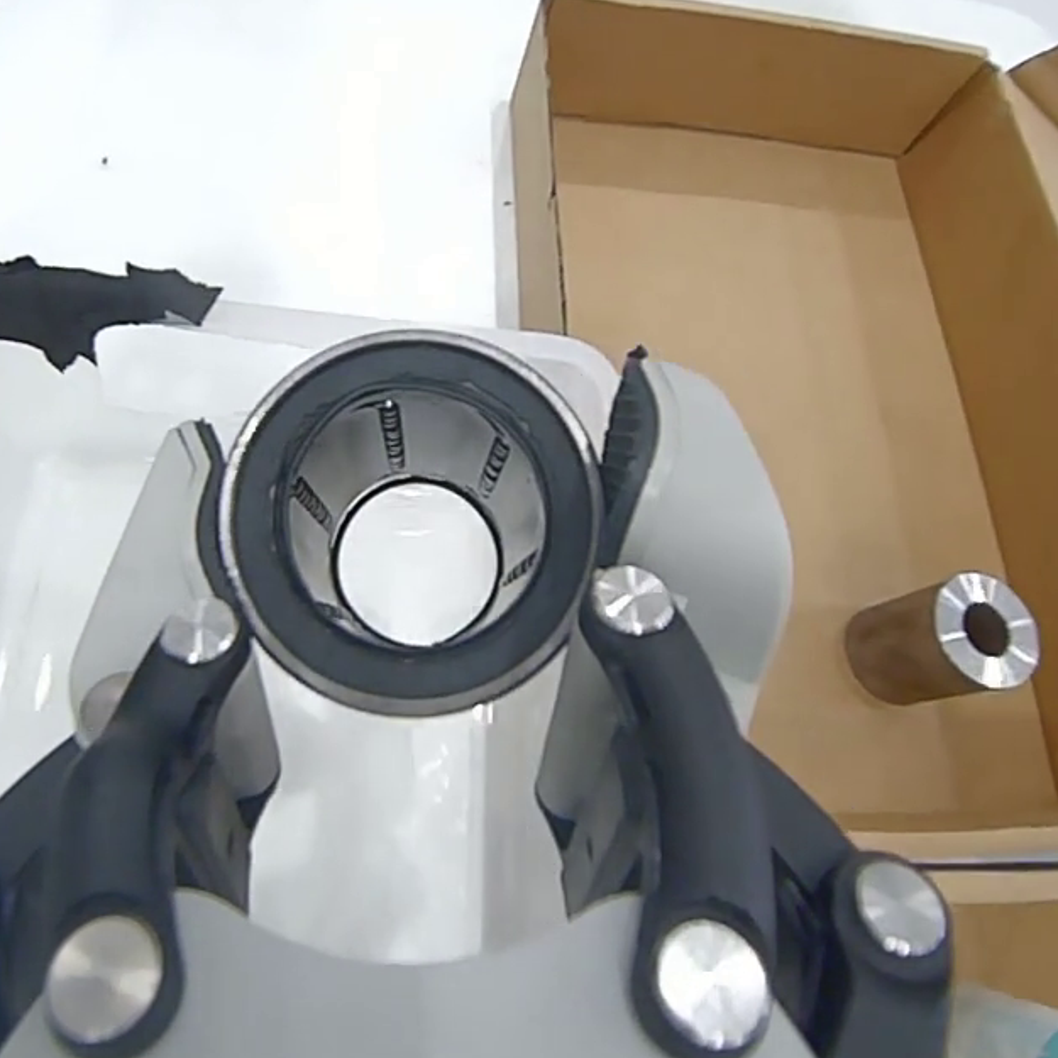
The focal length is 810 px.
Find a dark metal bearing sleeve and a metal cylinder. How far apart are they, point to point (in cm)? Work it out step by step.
Dark metal bearing sleeve: at (476, 391), depth: about 11.2 cm
Metal cylinder: at (950, 640), depth: about 25.9 cm
Gap in the image plane: about 17.8 cm
Depth gap = 25.9 - 11.2 = 14.7 cm
Straight-line distance = sqrt(gap in the image plane^2 + depth gap^2) = sqrt(17.8^2 + 14.7^2) = 23.1 cm
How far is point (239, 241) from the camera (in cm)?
34.2
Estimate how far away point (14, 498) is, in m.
0.28
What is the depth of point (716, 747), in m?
0.07
